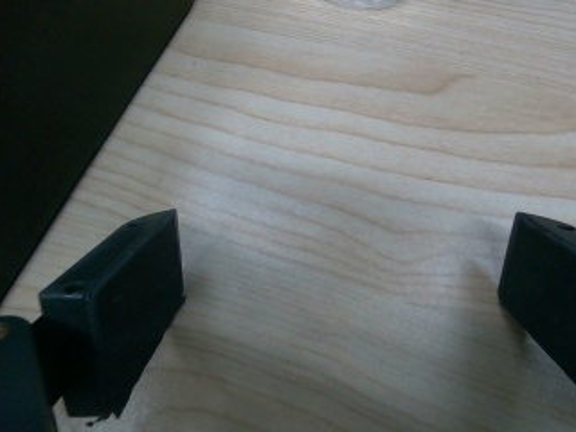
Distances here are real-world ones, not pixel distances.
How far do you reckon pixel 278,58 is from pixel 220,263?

About 7.9 centimetres

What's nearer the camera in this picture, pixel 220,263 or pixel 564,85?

Pixel 220,263

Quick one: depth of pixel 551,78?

About 13.0 centimetres

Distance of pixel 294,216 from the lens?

About 11.1 centimetres

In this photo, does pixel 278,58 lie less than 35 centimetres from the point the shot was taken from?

Yes

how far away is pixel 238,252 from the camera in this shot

About 10.6 centimetres

